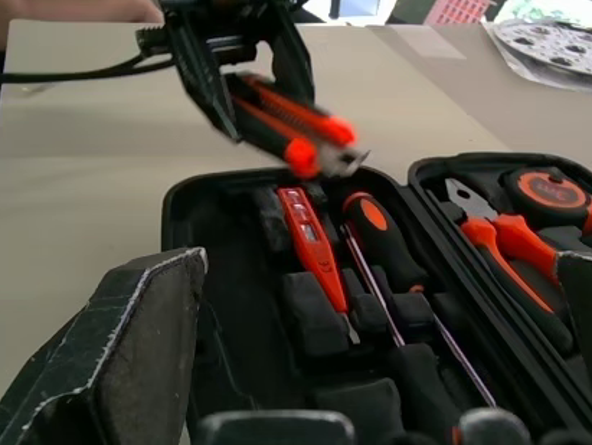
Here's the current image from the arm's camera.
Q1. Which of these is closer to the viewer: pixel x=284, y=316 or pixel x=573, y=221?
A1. pixel x=284, y=316

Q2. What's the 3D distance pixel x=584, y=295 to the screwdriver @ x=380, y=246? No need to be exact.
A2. about 22 cm

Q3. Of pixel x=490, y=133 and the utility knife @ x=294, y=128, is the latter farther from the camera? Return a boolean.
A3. false

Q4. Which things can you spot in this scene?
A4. I can see a robot gripper holding an orange and black tool, an open black case with a screwdriver, pliers, a tape measure and a slim red tool, and a pale tabletop.

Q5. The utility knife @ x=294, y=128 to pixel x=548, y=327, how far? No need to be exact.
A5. about 16 cm

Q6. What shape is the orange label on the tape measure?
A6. Roughly round

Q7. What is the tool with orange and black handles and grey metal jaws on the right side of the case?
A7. It is a pair of pliers.

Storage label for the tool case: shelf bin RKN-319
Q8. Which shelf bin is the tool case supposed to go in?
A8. Bin RKN-319

